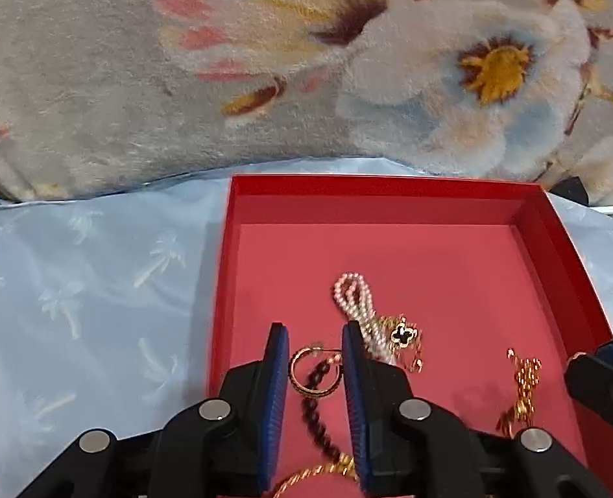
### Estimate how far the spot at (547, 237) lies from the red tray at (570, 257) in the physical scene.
roughly 3.1 cm

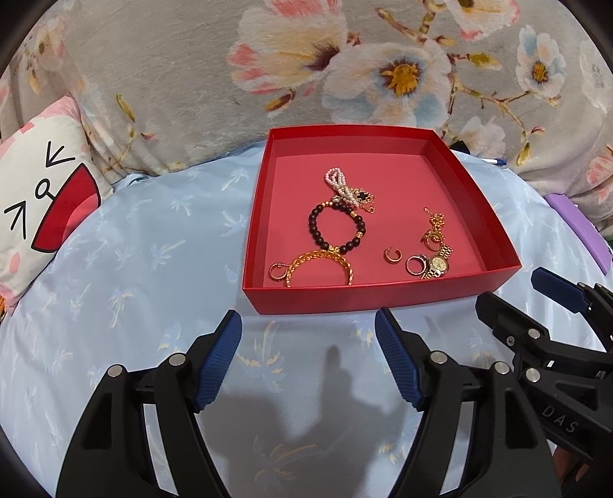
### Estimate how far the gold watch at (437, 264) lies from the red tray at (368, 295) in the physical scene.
roughly 9.4 cm

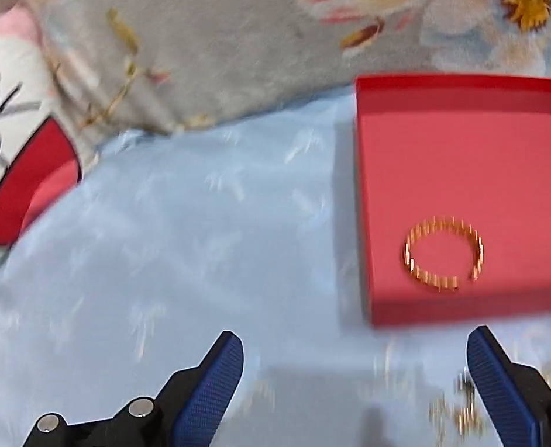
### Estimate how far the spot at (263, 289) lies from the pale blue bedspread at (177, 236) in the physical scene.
roughly 10.3 cm

